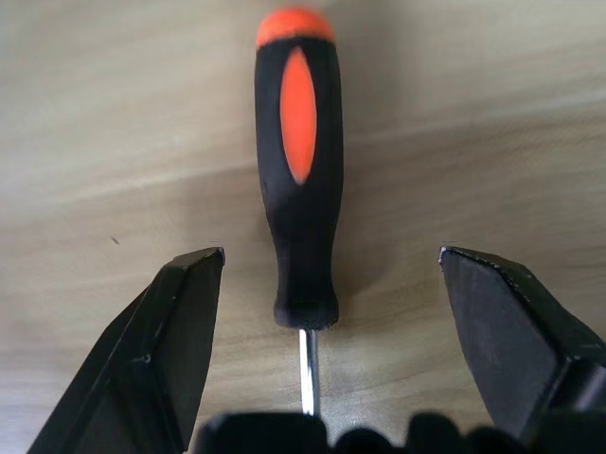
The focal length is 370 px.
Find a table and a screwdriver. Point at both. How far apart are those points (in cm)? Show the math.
Table: pixel (115, 141), depth ≈ 14.1 cm
Screwdriver: pixel (296, 169), depth ≈ 10.3 cm
Offset across the image ≈ 7.2 cm
Depth offset = 14.1 − 10.3 = 3.8 cm
Straight-line distance = √(offset across the image² + depth offset²) = √(7.2² + 3.8²) = 8.1 cm
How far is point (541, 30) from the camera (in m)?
0.12
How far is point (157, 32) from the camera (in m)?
0.14
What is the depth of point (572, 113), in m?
0.12
